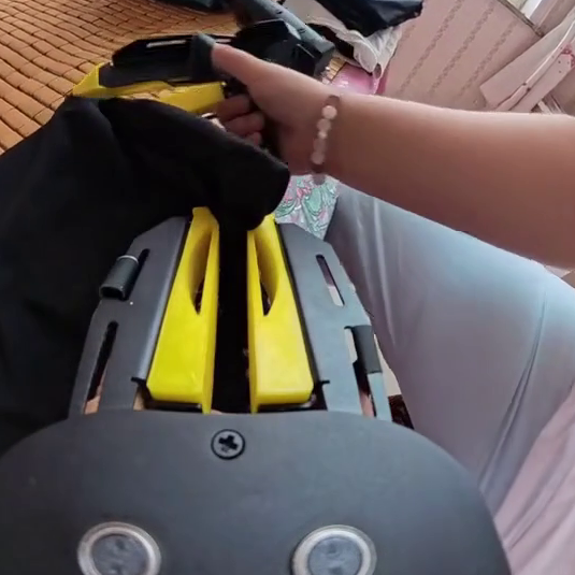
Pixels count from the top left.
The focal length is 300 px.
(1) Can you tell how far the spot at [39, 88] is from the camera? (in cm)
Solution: around 24.2 centimetres
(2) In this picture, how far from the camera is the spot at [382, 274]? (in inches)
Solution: around 13.3 inches
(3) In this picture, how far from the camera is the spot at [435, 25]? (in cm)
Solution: around 105.4 centimetres
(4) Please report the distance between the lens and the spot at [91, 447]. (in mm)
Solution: around 47 millimetres
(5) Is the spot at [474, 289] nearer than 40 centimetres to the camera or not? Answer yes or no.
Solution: yes
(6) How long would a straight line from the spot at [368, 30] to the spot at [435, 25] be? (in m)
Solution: around 1.103 metres
